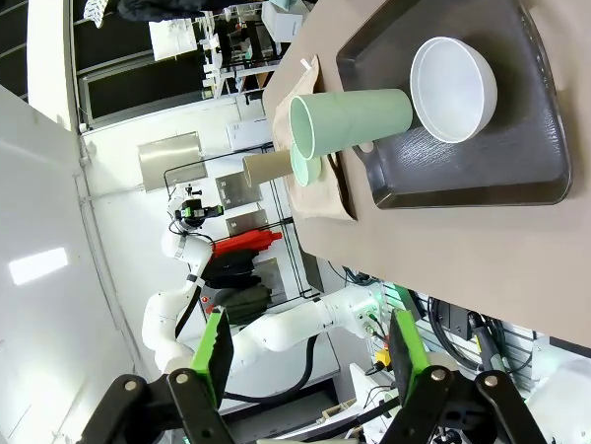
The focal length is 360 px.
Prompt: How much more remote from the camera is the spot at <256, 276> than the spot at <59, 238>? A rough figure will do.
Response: by 144 centimeters

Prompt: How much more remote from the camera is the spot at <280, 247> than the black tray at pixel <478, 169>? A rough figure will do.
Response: by 420 centimeters

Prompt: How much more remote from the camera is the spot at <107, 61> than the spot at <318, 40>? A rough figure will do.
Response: by 281 centimeters

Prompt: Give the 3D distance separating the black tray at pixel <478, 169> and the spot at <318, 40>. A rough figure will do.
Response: They're about 47 centimeters apart.

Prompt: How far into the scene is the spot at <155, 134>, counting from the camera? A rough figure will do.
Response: 398 centimeters or so.

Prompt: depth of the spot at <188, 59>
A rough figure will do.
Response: Close to 379 centimeters.

